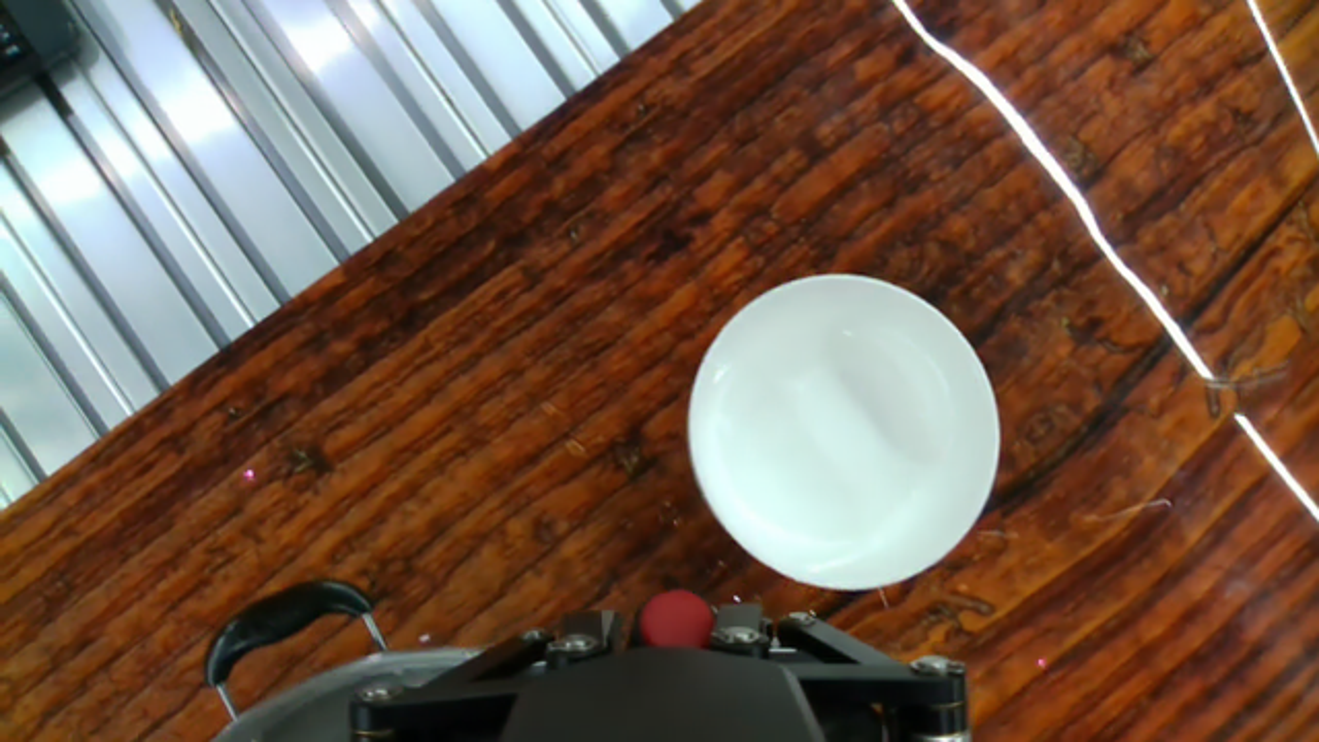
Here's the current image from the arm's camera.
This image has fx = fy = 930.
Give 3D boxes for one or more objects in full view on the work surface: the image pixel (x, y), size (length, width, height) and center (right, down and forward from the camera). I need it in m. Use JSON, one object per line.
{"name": "white bowl", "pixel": [843, 433], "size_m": [0.155, 0.150, 0.063], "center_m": [0.092, 0.033, 0.500]}

